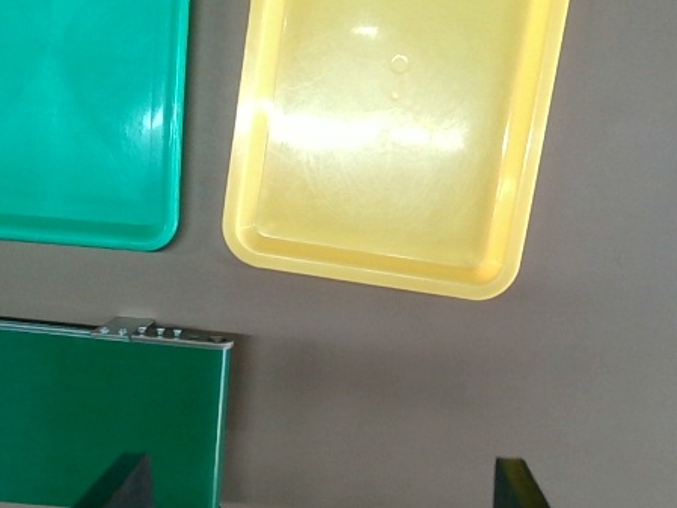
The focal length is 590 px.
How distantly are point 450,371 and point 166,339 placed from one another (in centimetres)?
26.0

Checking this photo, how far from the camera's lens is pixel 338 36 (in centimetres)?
51.8

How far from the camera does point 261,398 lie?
56.0 centimetres

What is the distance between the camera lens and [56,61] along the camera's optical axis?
528 mm

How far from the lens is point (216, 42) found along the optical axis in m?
0.522

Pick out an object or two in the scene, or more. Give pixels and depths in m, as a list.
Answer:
- green tray (33, 61): 0.528 m
- yellow tray (394, 92): 0.522 m

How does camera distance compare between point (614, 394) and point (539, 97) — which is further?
point (614, 394)

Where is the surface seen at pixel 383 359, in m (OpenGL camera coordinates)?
(0.043, -0.100, -0.552)

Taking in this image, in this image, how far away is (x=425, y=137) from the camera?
526 mm

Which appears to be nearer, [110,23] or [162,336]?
[162,336]

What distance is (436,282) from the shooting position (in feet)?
1.708

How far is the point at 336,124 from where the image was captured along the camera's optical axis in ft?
1.728

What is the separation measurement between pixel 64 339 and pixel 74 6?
0.951 feet

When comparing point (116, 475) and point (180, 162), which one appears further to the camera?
point (180, 162)

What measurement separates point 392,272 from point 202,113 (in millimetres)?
222

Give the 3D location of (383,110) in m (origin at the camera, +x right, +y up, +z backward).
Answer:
(0.041, 0.129, -0.524)

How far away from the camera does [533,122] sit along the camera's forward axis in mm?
498

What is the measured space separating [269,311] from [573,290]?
0.288m
